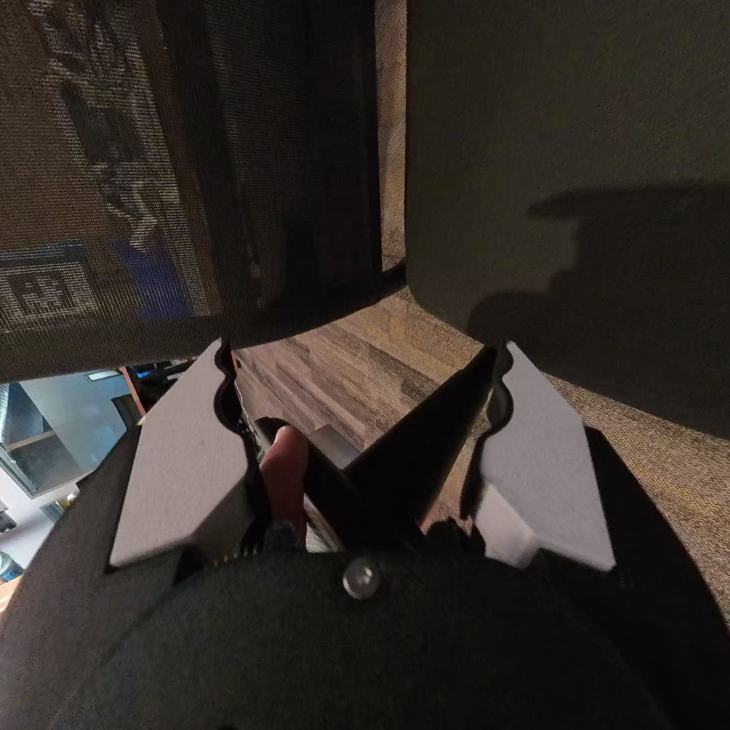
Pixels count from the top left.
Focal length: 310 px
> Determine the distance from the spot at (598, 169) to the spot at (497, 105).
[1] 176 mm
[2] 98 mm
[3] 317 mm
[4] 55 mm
[2] 98 mm
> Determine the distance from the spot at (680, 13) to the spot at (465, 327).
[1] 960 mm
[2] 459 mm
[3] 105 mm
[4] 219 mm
[4] 219 mm
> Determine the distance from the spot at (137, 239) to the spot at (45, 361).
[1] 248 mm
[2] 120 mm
[2] 120 mm
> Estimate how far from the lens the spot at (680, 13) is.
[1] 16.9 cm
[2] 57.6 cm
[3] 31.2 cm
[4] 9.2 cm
[1] 16.9 cm
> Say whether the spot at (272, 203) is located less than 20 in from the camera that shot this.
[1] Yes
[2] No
[1] Yes
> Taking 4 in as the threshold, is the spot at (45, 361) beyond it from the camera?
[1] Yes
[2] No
[1] Yes
